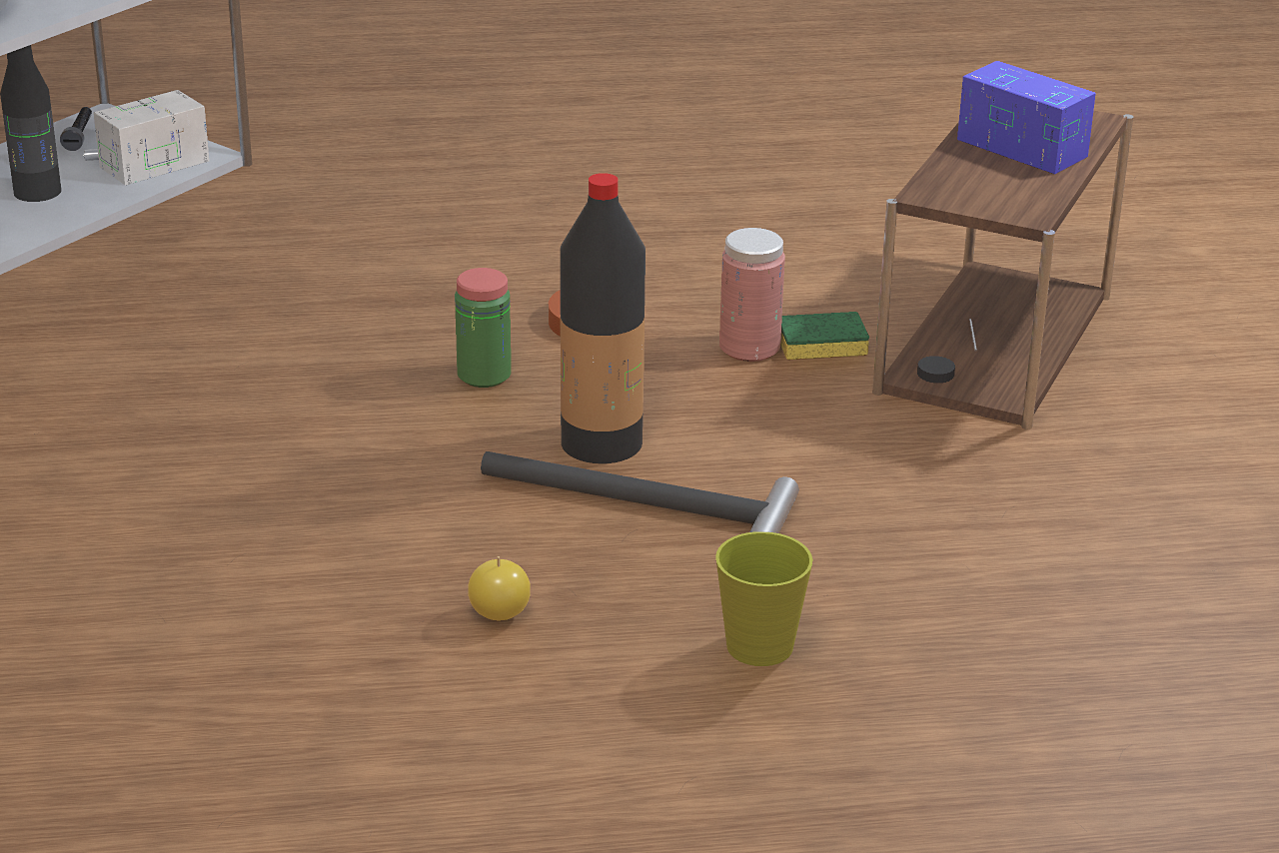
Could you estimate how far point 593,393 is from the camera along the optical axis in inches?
96.02

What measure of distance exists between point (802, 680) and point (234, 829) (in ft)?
1.77

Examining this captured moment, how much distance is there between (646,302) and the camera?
2.80 meters

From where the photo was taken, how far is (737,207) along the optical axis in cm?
302.7

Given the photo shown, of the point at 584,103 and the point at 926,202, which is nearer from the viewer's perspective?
the point at 926,202

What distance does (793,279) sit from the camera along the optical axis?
2.85m

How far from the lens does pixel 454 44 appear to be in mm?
3496

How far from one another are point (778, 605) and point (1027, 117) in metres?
0.72

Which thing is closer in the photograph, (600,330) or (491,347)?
(600,330)

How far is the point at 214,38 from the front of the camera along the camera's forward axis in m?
3.50

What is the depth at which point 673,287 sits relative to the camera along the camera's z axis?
2.83 metres

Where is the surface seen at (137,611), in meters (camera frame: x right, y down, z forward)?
(-0.481, 0.178, 2.241)

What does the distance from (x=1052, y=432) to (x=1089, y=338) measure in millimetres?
230

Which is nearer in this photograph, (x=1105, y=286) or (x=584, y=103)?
(x=1105, y=286)

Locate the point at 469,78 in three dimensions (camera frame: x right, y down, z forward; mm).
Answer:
(-247, -504, 3385)

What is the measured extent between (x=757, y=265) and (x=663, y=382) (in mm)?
169

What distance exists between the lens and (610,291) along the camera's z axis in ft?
7.80
